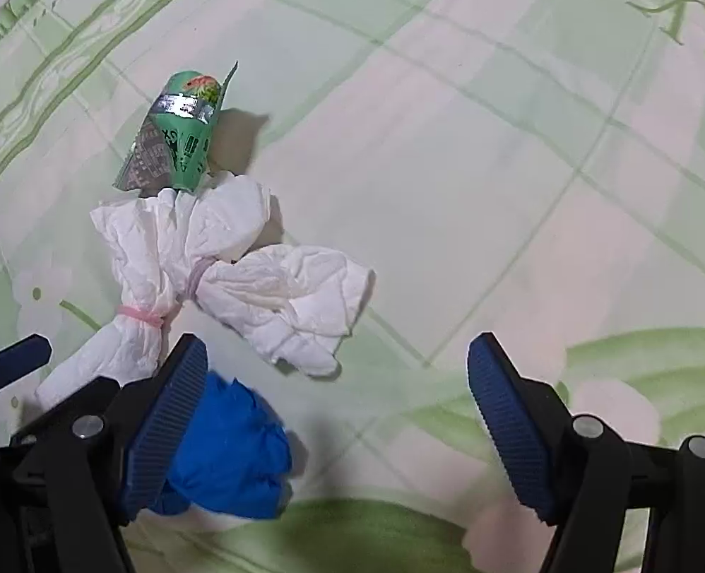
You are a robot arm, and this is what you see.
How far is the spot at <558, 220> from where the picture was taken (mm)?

197 millimeters

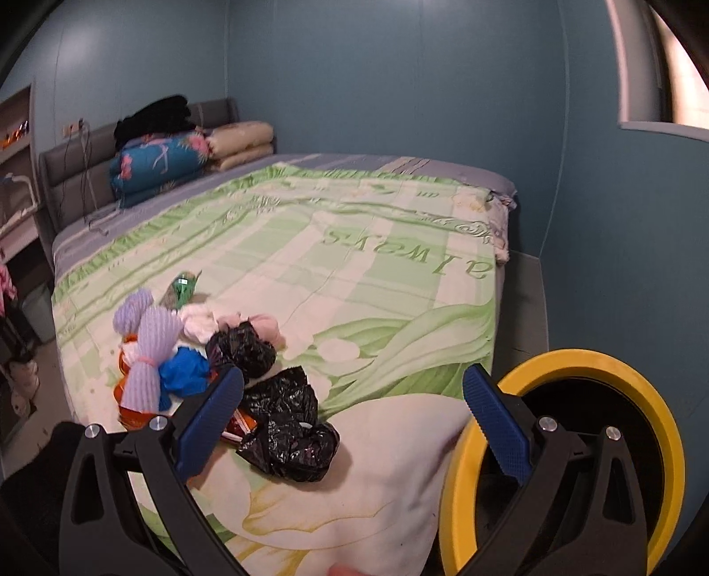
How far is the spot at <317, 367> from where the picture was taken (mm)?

291 millimeters

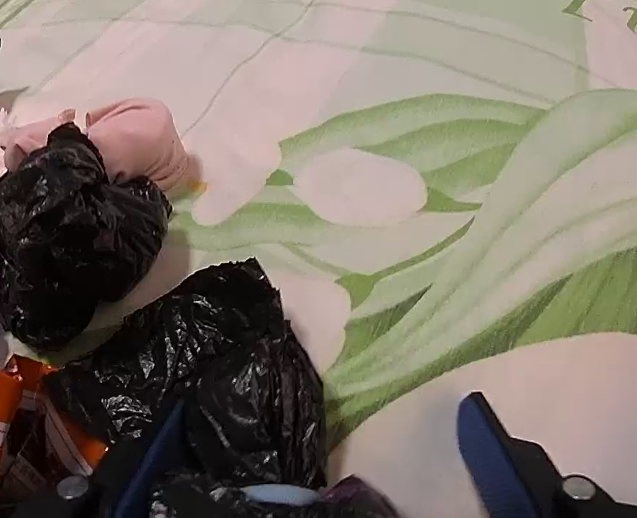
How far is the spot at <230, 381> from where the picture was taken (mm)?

102 millimeters

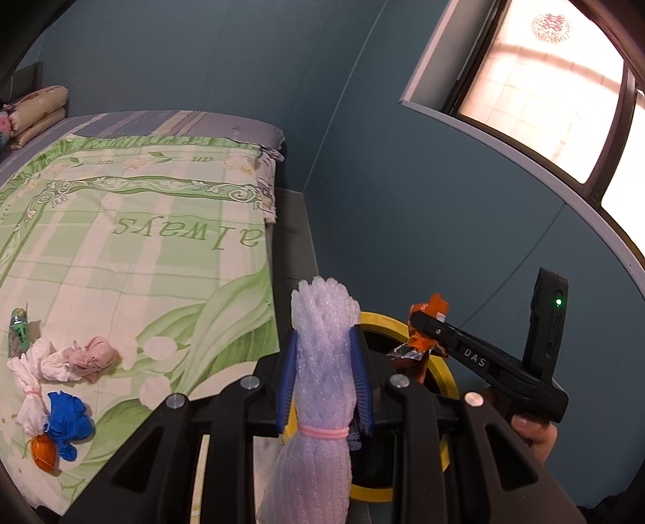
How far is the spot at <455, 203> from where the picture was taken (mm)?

472 millimeters

